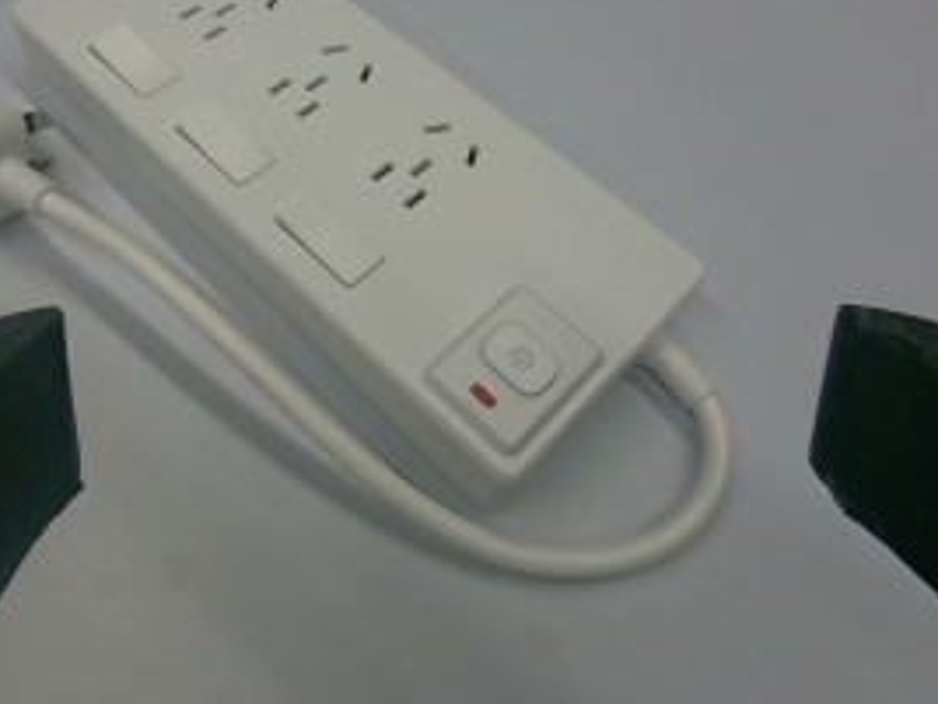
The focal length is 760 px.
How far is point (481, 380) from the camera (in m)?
0.182
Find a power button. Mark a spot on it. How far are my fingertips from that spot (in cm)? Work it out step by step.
Where the fingertips would meet: at (429, 327), depth: about 11.2 cm
Power button: at (523, 362), depth: about 18.4 cm
Ahead = object depth - fingertip depth = 18.4 - 11.2 = 7.2 cm
Right of the fingertips: about 2.8 cm
Down from the fingertips: about 1.3 cm
Distance = sqrt(ahead^2 + right^2 + down^2) = sqrt(7.2^2 + 2.8^2 + 1.3^2) = 7.8 cm
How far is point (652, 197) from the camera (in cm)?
24.6
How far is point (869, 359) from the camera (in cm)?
8.0
